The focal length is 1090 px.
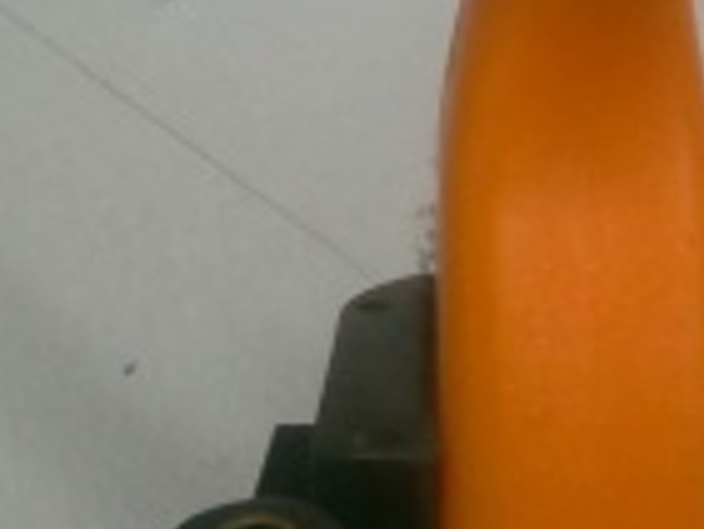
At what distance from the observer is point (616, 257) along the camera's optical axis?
8.4cm

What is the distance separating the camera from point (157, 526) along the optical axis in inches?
7.96

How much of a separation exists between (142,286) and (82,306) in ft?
0.042

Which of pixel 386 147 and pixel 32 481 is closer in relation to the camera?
pixel 32 481

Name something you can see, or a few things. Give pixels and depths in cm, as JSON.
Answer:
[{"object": "brush handle", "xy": [586, 276], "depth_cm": 8.4}]

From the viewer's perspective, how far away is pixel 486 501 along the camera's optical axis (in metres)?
0.077

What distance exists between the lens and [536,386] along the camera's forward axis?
8.0 centimetres

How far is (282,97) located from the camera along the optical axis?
0.853ft

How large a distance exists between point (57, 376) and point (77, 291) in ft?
0.066

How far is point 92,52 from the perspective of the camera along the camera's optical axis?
0.907ft

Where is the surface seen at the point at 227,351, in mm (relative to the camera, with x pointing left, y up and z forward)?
(25, -18, 222)

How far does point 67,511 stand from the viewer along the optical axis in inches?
8.10

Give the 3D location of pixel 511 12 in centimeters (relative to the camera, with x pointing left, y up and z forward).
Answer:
(-1.4, 2.2, 9.4)

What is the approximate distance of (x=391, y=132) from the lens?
24.9cm

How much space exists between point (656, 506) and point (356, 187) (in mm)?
171

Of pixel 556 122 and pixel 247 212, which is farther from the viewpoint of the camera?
pixel 247 212

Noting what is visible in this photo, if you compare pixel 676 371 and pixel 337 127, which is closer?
pixel 676 371

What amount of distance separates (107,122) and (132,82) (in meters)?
0.013
